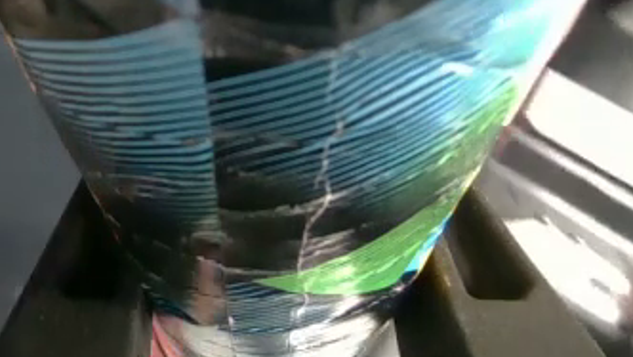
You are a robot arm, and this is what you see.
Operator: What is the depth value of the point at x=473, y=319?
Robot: 8.4 centimetres
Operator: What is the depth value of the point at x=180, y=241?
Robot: 7.0 centimetres
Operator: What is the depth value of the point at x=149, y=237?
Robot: 7.2 centimetres
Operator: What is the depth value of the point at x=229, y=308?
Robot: 8.4 centimetres
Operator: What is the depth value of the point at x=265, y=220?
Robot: 6.5 centimetres
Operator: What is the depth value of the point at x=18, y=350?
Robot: 7.2 centimetres
